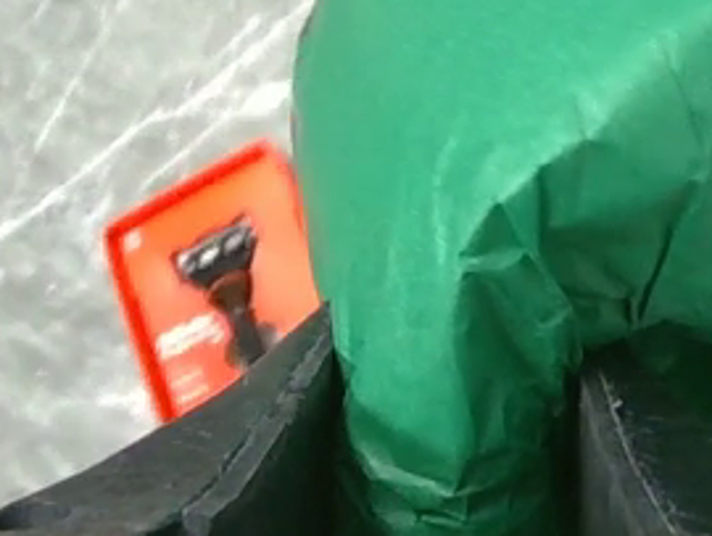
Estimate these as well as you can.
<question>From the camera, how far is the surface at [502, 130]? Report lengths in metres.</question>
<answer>0.107</answer>
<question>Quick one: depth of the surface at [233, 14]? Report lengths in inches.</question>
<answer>22.1</answer>
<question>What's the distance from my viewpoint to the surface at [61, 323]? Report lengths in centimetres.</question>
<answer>55.9</answer>
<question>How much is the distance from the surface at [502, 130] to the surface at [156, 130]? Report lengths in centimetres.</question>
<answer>47.5</answer>
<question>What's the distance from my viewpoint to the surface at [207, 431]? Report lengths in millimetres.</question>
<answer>99</answer>
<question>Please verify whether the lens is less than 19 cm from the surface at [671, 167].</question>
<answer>Yes.</answer>
